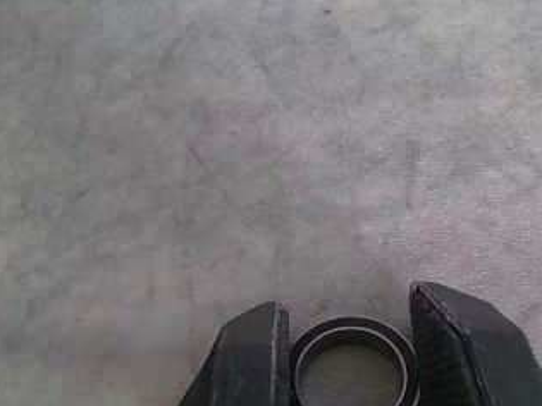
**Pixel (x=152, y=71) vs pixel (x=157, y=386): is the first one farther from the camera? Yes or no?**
Yes

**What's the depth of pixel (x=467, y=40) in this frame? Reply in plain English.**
The depth at pixel (x=467, y=40) is 144 millimetres.

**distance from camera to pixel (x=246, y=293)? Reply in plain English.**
The distance between the lens and pixel (x=246, y=293) is 110 millimetres.

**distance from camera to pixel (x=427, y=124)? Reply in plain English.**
The distance between the lens and pixel (x=427, y=124) is 130 millimetres.

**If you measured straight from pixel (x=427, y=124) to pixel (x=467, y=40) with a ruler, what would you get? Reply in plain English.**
Going straight from pixel (x=427, y=124) to pixel (x=467, y=40) covers 26 millimetres.

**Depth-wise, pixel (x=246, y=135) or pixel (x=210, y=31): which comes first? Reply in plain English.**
Of pixel (x=246, y=135) and pixel (x=210, y=31), the camera is closer to pixel (x=246, y=135).

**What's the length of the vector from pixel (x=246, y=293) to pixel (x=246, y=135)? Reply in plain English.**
In the real scene, pixel (x=246, y=293) and pixel (x=246, y=135) are separated by 37 millimetres, point to point.

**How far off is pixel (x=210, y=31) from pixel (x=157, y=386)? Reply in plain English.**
In the real scene, pixel (x=157, y=386) and pixel (x=210, y=31) are separated by 87 millimetres, point to point.

